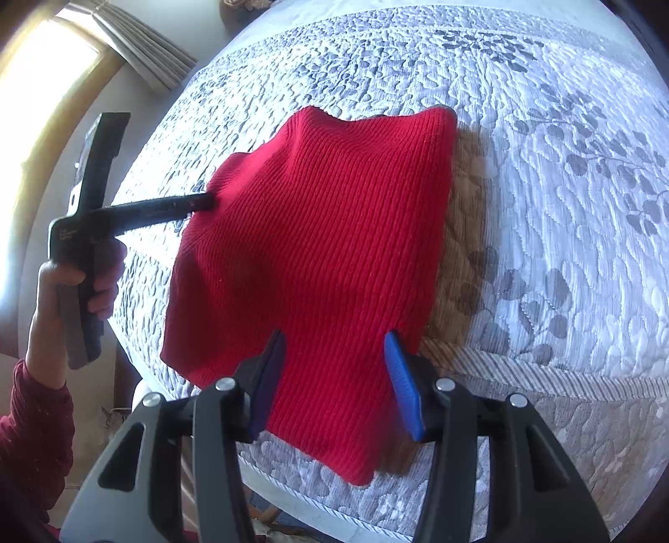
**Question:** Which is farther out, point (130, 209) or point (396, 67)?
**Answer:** Point (396, 67).

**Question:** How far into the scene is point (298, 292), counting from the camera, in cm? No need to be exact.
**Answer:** 15 centimeters.

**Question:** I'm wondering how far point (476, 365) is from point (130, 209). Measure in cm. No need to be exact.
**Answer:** 26 centimeters.

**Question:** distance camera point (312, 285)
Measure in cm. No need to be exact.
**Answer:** 15 centimeters.

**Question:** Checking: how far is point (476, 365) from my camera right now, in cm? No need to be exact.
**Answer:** 14 centimeters.

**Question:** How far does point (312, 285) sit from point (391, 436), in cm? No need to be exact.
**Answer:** 11 centimeters.

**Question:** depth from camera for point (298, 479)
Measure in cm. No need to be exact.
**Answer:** 16 centimeters.

